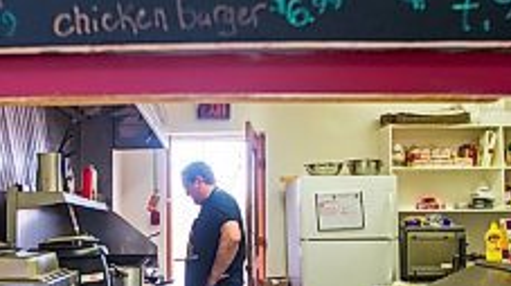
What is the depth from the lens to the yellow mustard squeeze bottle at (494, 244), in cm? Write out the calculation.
Edges: (494, 221), (494, 262)
Actual size parallel to the image plane ≈ 26.5 cm
Apparent size = 262 - 221 = 41 px
Focal length ≈ 590 px
Distance from the camera = focal length · actual size / apparent size = 590 · 26.5 / 41 = 381.3 cm
